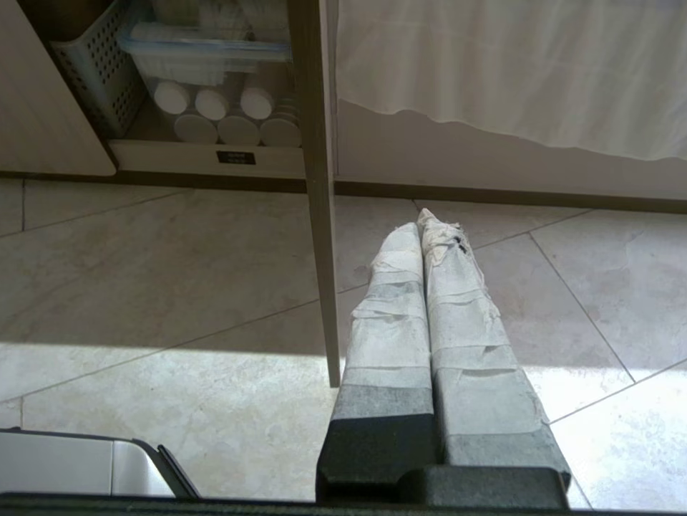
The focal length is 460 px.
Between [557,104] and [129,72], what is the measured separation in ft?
2.651

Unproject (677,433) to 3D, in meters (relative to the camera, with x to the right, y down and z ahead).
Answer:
(0.543, 0.286, 0.696)

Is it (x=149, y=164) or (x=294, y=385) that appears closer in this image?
(x=294, y=385)

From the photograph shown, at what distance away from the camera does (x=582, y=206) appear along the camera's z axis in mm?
960

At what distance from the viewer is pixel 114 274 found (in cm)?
87.9

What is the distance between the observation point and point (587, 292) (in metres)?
0.847

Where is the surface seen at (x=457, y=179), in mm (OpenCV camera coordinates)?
(232, -158, 914)

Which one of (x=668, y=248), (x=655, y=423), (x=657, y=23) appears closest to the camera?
(x=657, y=23)

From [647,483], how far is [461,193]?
0.602 metres

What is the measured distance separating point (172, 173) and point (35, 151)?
237 millimetres

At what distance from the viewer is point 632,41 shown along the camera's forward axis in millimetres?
633

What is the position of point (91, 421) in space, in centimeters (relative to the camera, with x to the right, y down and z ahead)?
(-37.9, 24.8, 72.8)

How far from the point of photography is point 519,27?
2.095 feet

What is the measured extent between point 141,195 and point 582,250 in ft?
3.006

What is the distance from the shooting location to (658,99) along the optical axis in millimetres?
693

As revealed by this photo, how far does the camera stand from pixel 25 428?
2.380 ft

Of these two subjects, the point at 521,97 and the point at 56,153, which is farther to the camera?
the point at 56,153

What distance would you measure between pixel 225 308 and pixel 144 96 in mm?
511

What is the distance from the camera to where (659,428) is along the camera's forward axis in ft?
2.301

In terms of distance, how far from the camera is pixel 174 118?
899 millimetres

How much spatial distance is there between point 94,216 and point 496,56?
0.807 metres

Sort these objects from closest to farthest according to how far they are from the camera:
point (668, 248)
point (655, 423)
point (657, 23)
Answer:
point (657, 23), point (655, 423), point (668, 248)
